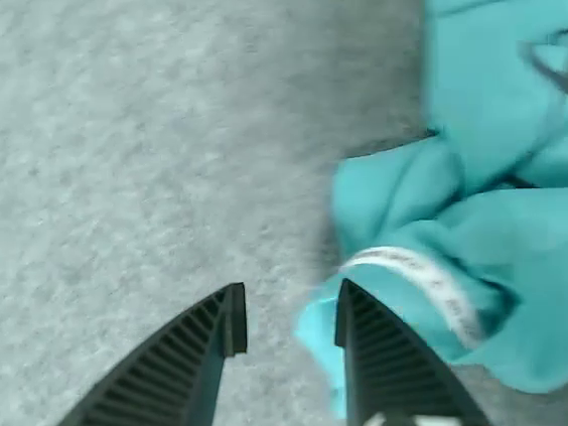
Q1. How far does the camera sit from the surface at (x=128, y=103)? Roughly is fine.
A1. 0.25 m or so.

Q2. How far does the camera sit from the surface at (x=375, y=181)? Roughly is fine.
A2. 0.21 m or so.

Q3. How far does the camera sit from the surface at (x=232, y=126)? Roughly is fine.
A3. 0.24 m or so.

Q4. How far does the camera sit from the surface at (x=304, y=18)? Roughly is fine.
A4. 0.23 m or so.

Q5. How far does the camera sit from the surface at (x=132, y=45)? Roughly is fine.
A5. 0.25 m or so.

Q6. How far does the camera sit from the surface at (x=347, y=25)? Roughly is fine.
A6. 0.23 m or so.

